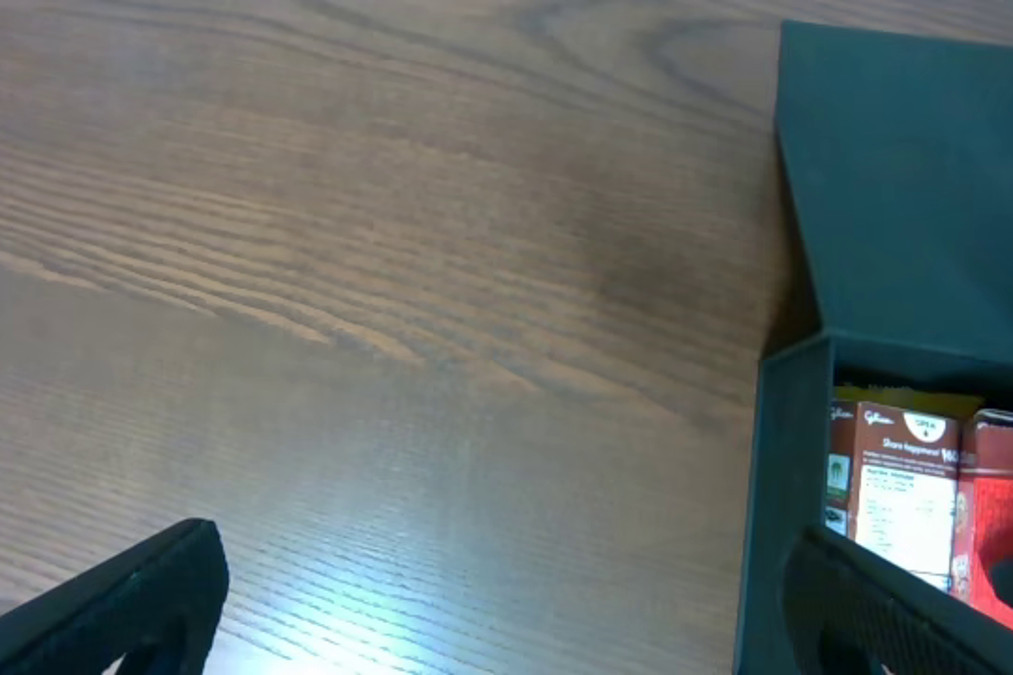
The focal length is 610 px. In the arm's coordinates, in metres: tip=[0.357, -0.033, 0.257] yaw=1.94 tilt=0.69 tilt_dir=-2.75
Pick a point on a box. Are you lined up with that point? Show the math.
Box: at (933, 128)
Where the gripper would land, going straight down: (500, 500)
Error right in the picture ≈ 0.278 m
Error up in the picture ≈ 0.238 m
Picture right, in the arm's axes = (cos(yaw), sin(yaw)) = (cos(1.94), sin(1.94)) = (-0.361, 0.933)
Picture up, in the arm's axes = (-sin(yaw), cos(yaw)) = (-0.933, -0.361)
Move = error right · picture right + error up · picture up = 0.278 · (-0.361, 0.933) + 0.238 · (-0.933, -0.361) = (-0.322, 0.173) m
New position = tip + move = (0.357, -0.033) + (-0.322, 0.173) = (0.035, 0.140) m
Distance to move = √((-0.322)² + 0.173²) = 0.366 m
Lined up (within 0.02 m)? 0.366 ≥ 0.02, so no
